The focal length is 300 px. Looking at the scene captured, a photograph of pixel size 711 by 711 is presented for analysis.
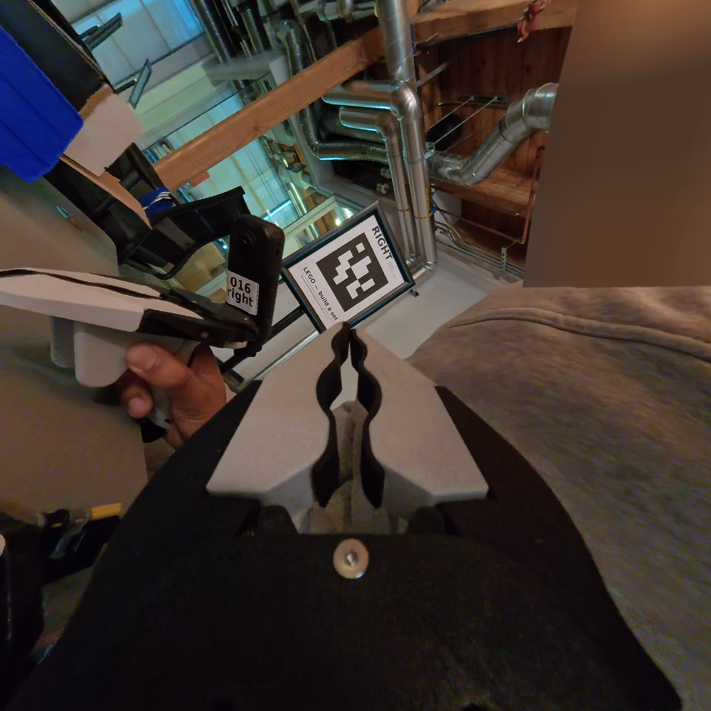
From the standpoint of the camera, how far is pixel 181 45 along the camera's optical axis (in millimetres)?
4878

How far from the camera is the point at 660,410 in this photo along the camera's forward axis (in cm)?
16.4

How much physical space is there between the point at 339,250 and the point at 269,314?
0.540 meters

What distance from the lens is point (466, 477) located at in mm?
68

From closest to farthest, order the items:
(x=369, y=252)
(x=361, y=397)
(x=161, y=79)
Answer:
(x=361, y=397), (x=369, y=252), (x=161, y=79)

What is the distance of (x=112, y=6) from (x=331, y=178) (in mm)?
4142

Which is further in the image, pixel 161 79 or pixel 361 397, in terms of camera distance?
pixel 161 79

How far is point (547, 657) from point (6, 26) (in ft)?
1.585

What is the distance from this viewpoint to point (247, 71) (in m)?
3.834

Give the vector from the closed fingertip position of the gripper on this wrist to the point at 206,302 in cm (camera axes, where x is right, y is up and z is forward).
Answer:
(-12.1, 2.9, 9.0)

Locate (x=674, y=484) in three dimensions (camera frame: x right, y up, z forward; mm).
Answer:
(155, -63, 146)

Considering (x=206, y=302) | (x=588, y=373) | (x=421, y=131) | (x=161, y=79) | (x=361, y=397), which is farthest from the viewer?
(x=161, y=79)

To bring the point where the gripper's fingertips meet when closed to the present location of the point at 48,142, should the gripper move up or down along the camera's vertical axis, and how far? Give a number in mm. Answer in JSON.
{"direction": "up", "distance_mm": 170}

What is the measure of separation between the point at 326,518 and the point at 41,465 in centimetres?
19.0

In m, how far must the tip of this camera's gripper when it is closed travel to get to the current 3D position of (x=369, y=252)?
0.688

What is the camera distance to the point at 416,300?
129.66 inches

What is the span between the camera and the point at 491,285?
10.142 feet

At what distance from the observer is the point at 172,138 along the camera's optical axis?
4508mm

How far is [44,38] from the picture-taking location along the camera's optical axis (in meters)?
0.255

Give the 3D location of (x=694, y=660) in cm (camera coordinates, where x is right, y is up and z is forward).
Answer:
(13.4, -12.0, 11.8)

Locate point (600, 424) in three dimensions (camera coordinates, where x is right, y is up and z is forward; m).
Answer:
(0.143, -0.040, 0.174)

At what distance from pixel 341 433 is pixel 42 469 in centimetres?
23.9

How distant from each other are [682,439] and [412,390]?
0.540 feet

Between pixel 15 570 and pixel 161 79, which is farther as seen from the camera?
pixel 161 79

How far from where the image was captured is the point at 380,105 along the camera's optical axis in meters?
2.337

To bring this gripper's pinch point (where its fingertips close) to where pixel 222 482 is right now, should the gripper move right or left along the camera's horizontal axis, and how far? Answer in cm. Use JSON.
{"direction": "left", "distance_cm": 3.0}
